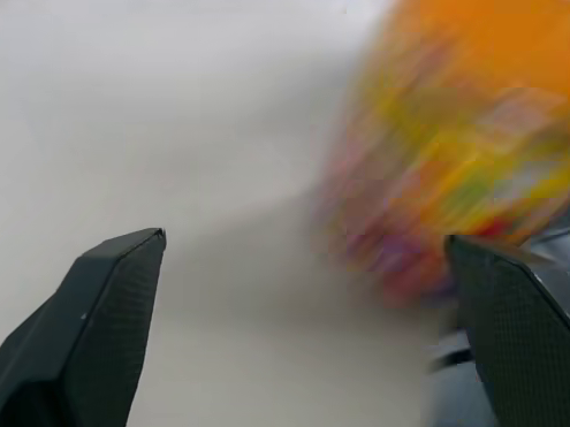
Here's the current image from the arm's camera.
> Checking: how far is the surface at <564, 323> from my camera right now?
Close to 0.065 metres.
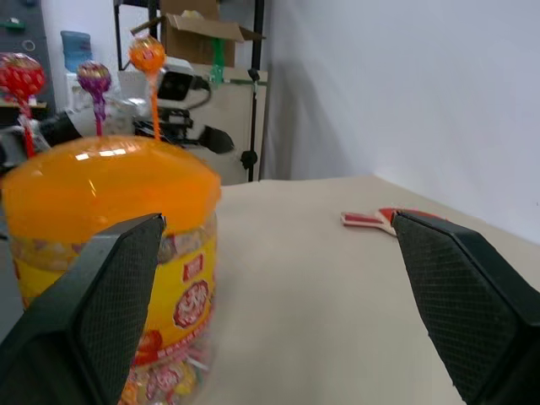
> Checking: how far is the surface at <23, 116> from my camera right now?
Close to 0.232 metres.
